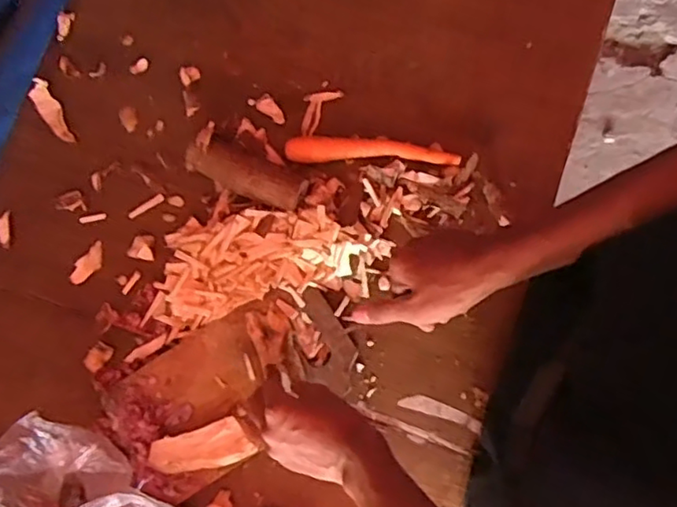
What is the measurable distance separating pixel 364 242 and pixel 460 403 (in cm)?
19.2

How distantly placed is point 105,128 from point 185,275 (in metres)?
0.206

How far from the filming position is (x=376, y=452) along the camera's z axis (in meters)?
0.500

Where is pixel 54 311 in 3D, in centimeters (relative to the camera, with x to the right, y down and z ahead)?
(-31.0, 6.3, 68.7)

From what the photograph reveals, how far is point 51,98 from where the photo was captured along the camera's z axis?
2.383ft

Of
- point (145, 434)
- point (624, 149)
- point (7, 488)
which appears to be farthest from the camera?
point (624, 149)

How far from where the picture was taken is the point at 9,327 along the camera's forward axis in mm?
686

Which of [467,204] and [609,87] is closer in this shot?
[467,204]

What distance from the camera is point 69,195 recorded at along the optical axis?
70.6 centimetres

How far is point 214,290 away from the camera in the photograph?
25.73 inches

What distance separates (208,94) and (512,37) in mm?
351

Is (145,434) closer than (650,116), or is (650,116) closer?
(145,434)

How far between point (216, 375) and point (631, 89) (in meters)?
1.276

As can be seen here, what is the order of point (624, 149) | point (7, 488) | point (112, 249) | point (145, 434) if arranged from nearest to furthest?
point (7, 488)
point (145, 434)
point (112, 249)
point (624, 149)

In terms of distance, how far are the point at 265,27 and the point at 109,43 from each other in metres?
0.186

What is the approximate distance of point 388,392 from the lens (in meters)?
0.642

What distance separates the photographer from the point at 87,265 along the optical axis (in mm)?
690

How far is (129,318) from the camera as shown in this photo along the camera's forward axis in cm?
67.3

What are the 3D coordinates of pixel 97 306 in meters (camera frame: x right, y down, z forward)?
(-0.261, 0.057, 0.680)

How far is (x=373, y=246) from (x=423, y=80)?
20.4 cm

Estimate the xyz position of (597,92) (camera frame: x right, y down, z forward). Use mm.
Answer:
(607, -378, 1477)

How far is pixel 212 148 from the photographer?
2.170ft
